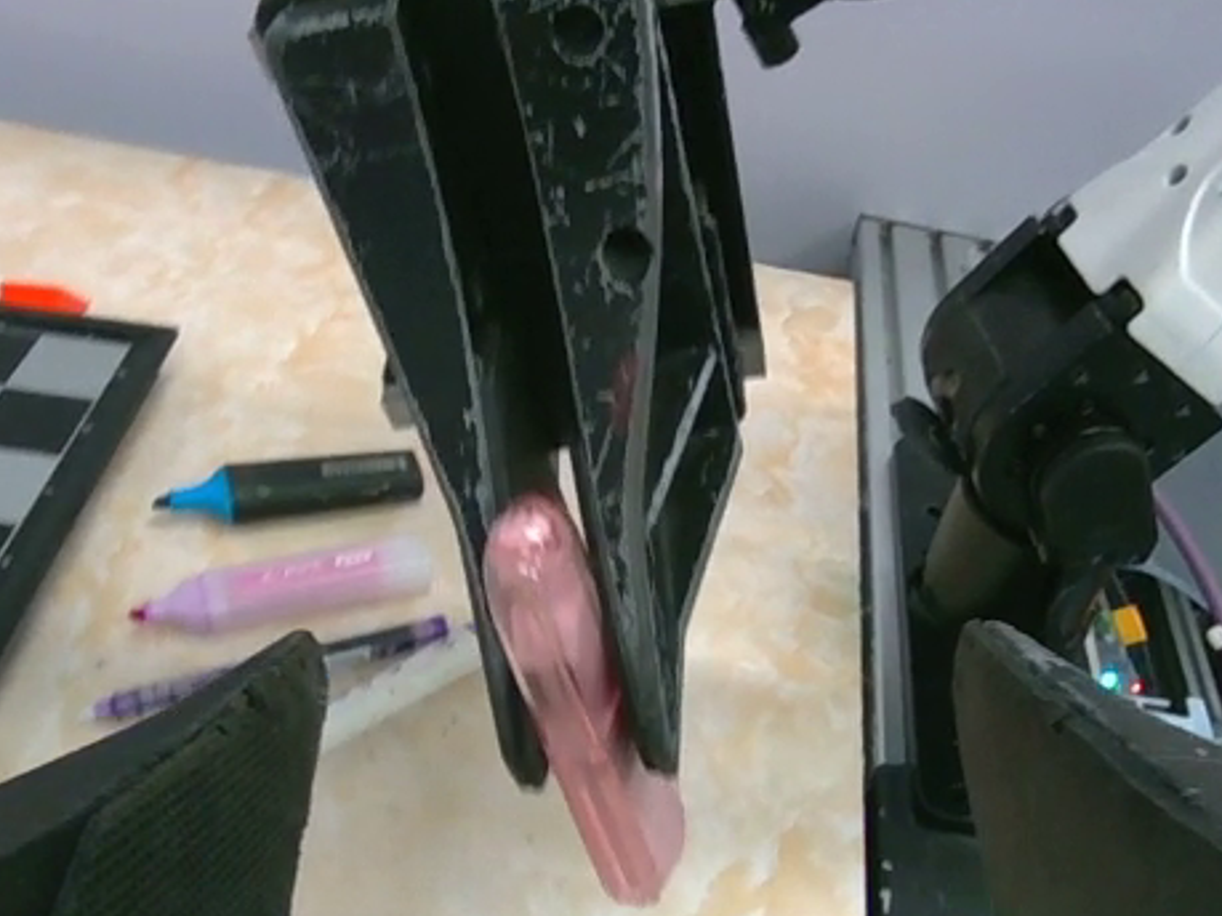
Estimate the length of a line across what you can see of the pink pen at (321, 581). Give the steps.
True size ≈ 10.4 cm
Opposite edges: (131, 615), (430, 562)
Size in the image = √((430 − 131)² + (615 − 562)²) = 304 px
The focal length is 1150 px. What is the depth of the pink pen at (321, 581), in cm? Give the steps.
Depth = focal length × true size / size in the image = 1150 × 10.4 / 304 = 39.3 cm
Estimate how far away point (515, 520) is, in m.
0.17
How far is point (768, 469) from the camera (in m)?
0.51
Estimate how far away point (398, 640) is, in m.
0.40
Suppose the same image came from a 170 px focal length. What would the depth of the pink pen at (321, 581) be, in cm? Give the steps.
Depth = focal length × true size / size in the image = 170 × 10.4 / 304 = 5.8 cm
